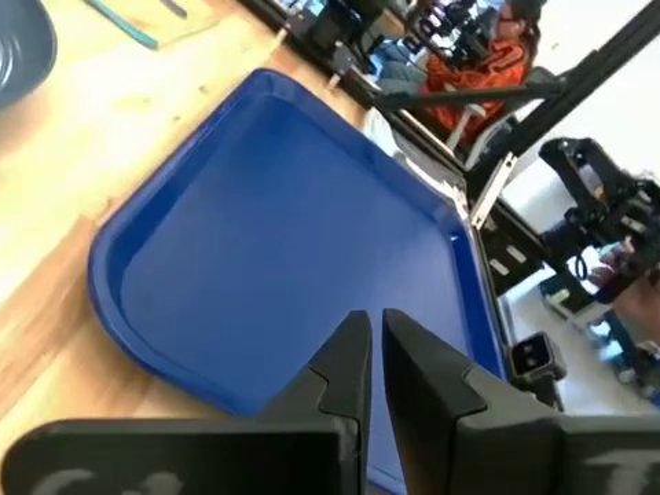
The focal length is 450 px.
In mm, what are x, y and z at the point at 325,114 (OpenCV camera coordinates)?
(-6, -170, 573)

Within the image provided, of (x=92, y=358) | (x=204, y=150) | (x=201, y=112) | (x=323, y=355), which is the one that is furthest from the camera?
(x=201, y=112)

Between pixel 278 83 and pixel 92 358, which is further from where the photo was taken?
pixel 278 83

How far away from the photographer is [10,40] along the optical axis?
0.295m

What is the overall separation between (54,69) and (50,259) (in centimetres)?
17.5

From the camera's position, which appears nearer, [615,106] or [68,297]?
[68,297]

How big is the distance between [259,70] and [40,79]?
10.96 inches

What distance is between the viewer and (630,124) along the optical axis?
3.648 meters

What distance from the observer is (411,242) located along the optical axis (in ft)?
1.752

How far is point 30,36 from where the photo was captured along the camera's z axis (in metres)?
0.297

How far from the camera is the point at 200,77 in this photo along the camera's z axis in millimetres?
457

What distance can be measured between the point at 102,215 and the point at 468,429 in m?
0.270

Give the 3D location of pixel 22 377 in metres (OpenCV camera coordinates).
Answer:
(-0.132, 0.056, 0.190)

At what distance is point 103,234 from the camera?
23.6cm

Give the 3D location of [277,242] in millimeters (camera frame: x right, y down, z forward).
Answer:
(-43, -4, 365)

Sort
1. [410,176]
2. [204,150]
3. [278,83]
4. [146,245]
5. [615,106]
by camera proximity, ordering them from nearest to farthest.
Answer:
[146,245] → [204,150] → [278,83] → [410,176] → [615,106]

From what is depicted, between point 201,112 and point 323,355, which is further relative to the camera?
point 201,112

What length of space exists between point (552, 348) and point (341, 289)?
236mm

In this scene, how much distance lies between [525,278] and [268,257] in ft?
2.375

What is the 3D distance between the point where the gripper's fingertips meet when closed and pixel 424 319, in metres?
0.343

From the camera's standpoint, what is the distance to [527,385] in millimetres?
447

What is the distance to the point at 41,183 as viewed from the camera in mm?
258

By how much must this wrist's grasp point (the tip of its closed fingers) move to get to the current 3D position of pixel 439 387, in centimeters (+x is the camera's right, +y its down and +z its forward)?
(0.5, 0.1, -4.3)

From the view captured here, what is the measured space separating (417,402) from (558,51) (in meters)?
4.523

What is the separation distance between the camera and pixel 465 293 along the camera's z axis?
0.530 metres

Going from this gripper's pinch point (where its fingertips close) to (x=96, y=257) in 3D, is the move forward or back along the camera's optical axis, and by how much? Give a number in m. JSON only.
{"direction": "forward", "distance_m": 0.113}

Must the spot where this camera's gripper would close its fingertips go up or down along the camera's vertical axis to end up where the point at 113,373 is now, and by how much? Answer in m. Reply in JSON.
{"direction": "down", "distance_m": 0.041}
